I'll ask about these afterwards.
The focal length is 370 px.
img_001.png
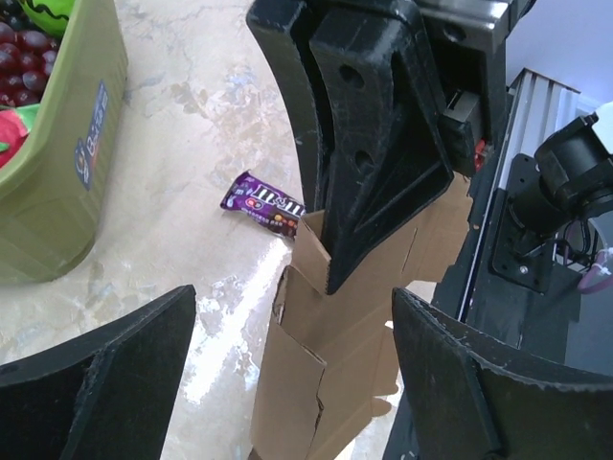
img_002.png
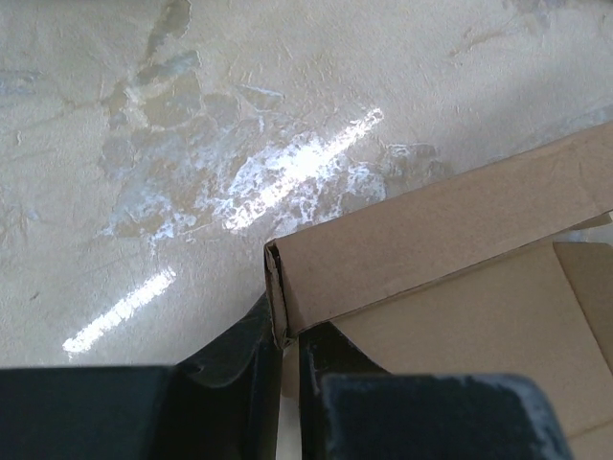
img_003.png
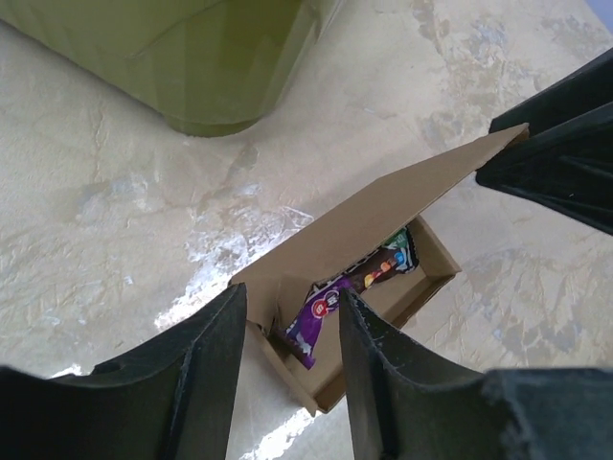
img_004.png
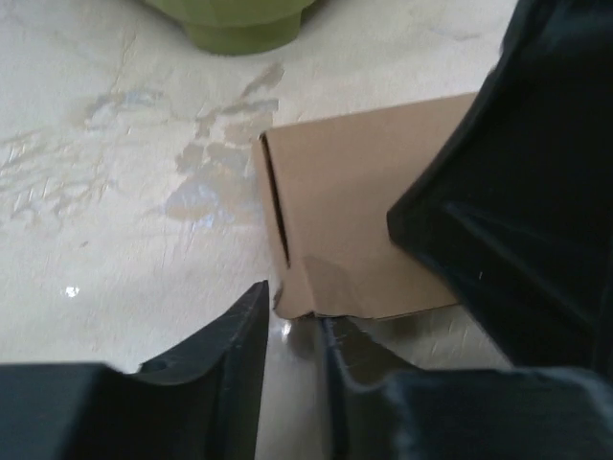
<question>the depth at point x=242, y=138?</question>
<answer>Approx. 206 millimeters</answer>
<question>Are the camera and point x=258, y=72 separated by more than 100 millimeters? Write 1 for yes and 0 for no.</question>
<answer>1</answer>
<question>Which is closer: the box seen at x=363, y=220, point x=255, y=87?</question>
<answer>The box seen at x=363, y=220</answer>
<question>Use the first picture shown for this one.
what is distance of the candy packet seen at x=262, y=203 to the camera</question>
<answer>Approx. 412 millimeters</answer>
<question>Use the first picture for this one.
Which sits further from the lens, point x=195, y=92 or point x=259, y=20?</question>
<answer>Point x=195, y=92</answer>
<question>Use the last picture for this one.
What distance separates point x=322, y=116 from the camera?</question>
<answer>Approx. 213 millimeters</answer>
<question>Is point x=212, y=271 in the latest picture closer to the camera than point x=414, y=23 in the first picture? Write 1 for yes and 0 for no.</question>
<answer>0</answer>
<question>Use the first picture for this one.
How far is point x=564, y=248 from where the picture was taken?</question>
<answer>Approx. 460 millimeters</answer>
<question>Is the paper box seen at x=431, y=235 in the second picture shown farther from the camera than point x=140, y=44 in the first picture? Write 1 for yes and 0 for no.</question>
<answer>0</answer>
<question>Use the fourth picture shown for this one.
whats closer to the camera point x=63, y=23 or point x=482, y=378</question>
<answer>Point x=482, y=378</answer>
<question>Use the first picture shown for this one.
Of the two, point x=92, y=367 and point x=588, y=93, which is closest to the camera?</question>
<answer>Point x=92, y=367</answer>
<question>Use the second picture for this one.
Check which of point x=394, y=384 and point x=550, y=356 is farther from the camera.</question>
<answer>Point x=550, y=356</answer>
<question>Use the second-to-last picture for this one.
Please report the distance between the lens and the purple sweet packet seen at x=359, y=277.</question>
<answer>Approx. 220 millimeters</answer>
